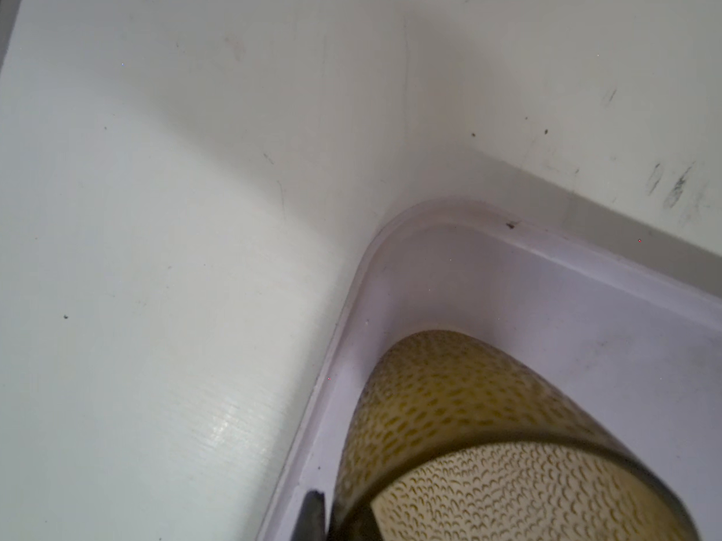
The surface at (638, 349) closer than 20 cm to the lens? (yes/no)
yes
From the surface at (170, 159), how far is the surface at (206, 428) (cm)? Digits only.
10.2
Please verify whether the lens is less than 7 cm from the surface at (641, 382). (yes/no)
no
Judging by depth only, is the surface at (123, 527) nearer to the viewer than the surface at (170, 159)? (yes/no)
no
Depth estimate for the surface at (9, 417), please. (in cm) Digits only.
15.7
